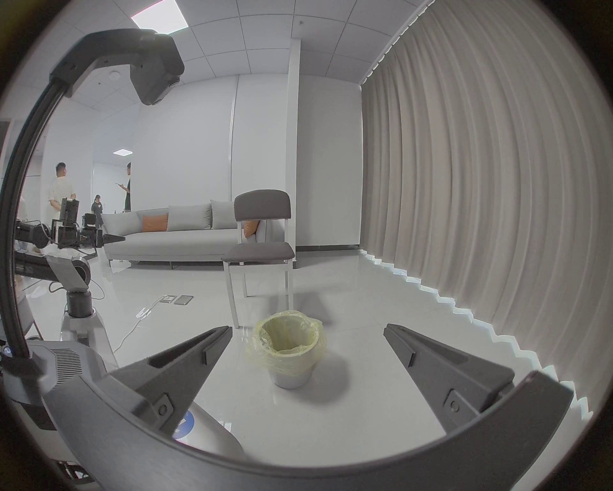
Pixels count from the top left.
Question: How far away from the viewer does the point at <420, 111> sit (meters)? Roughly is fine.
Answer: 1.1

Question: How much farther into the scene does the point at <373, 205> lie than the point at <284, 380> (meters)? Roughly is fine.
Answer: 1.6

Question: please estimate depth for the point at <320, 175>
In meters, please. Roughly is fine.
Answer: 2.4

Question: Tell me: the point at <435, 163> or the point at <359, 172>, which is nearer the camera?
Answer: point at <435, 163>

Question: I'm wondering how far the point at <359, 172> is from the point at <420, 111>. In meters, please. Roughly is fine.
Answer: 1.4

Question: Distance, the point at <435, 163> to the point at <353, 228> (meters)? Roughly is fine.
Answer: 1.6

